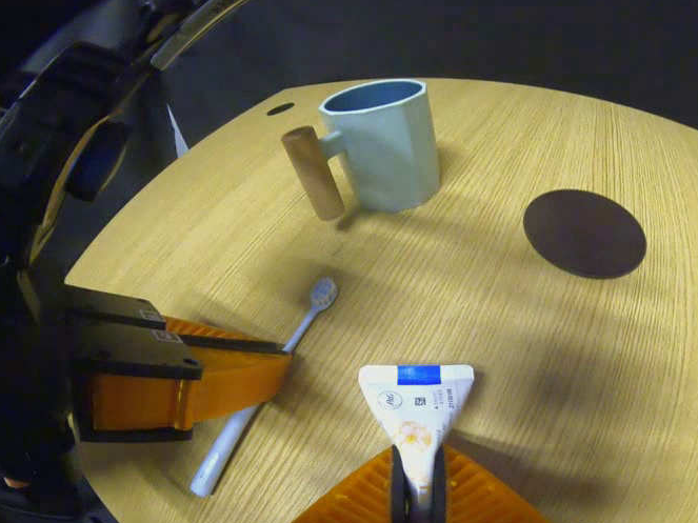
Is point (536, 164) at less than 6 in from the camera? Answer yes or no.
no
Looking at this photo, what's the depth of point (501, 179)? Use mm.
The depth is 257 mm.
